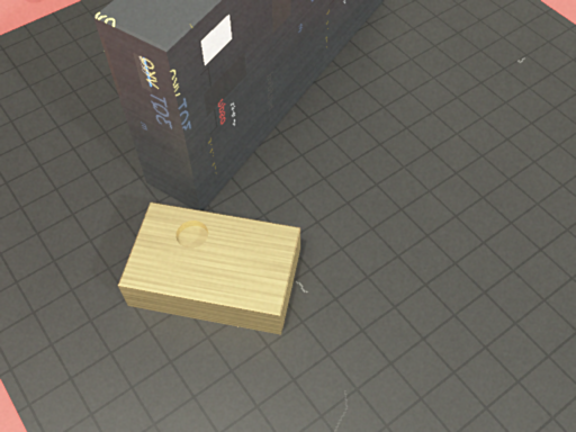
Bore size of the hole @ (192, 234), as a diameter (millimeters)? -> around 13 mm
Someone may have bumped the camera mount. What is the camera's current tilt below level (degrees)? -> around 57 degrees
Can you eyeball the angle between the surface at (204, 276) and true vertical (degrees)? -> around 90 degrees
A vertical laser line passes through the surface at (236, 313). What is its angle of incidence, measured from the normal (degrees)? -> around 89 degrees
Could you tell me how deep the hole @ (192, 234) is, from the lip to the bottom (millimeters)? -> around 4 mm
